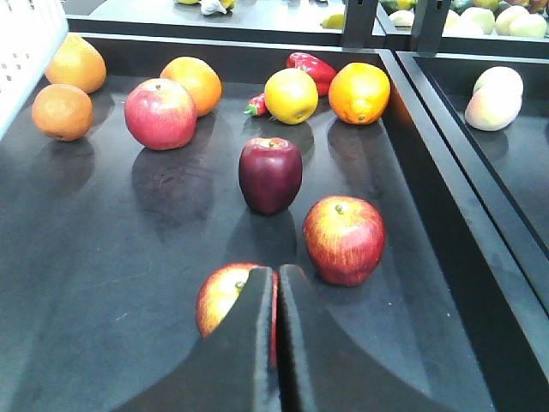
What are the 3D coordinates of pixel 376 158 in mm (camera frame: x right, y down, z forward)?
(151, -49, 611)

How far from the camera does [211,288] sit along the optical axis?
31.0 cm

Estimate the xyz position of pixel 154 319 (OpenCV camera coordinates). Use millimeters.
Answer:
(-103, 112, 377)

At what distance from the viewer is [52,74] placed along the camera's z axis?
2.278 ft

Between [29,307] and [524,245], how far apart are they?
43.8 centimetres

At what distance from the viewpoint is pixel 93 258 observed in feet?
1.420

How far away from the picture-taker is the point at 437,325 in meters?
0.383

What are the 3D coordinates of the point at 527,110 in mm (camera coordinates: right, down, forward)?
(456, -147, 759)

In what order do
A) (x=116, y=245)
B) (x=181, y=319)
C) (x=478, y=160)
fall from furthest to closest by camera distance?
(x=478, y=160) → (x=116, y=245) → (x=181, y=319)

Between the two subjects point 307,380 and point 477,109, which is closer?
point 307,380

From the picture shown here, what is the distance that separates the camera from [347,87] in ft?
2.119

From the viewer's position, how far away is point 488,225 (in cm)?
39.2

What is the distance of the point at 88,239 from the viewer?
0.455 meters

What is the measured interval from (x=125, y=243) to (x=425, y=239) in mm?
326

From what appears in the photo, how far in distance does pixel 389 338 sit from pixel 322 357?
0.327 metres

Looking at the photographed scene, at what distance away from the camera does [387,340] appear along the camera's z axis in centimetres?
36.9

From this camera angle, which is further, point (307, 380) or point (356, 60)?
point (356, 60)

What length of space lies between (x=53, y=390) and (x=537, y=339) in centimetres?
35.2

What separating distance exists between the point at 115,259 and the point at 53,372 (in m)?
0.123

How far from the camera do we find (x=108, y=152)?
0.597m

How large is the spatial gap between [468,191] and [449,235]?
0.165 feet

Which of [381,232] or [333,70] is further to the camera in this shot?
[333,70]

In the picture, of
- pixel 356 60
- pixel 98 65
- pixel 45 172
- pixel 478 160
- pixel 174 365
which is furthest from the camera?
pixel 356 60
